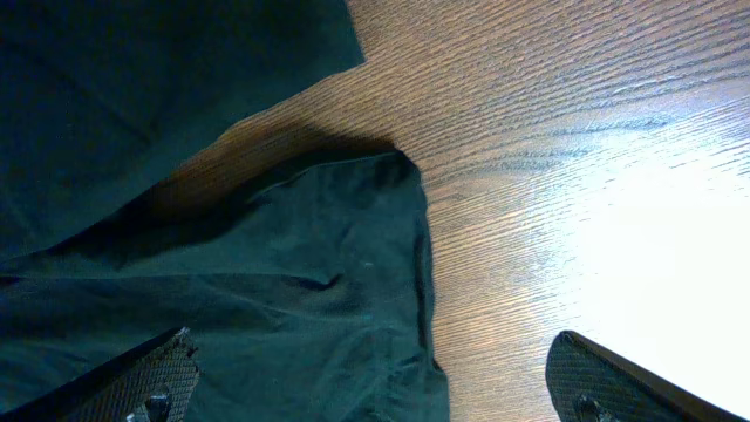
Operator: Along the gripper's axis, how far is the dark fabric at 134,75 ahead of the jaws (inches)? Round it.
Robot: 5
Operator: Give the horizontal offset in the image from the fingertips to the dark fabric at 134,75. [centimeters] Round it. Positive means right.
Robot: -12
